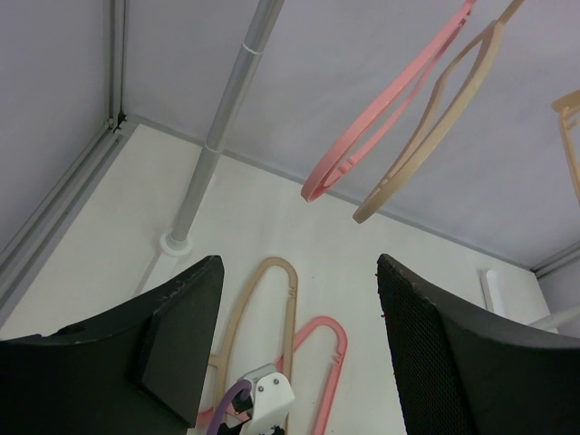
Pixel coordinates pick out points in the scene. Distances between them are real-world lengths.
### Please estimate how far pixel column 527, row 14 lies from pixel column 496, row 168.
approx. 320 mm

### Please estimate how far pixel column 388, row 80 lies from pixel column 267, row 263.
approx. 408 mm

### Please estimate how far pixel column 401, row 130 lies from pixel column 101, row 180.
approx. 591 mm

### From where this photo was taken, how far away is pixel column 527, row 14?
approx. 554 mm

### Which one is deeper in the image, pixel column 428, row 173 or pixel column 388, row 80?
pixel column 428, row 173

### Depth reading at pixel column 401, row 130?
approx. 736 mm

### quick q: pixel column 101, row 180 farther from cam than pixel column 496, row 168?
nope

